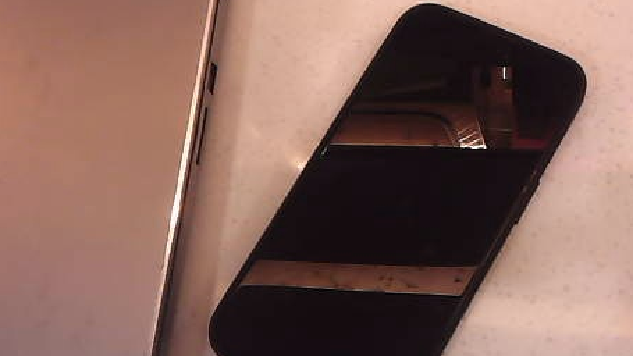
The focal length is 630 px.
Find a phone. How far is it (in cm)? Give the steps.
Location: (356, 285)
Edge pixels: (309, 162), (485, 271)
Span in the image = sqrt((485 - 309)**2 + (271 - 162)**2) = 207 px
Actual span ~ 7.9 cm
Depth = focal length * actual span / span in the image = 630 * 7.9 / 207 = 24.0 cm
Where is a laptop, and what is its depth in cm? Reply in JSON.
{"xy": [63, 64], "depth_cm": 27.7}
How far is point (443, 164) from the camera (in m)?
0.235
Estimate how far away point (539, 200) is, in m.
0.233
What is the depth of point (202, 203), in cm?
26.2
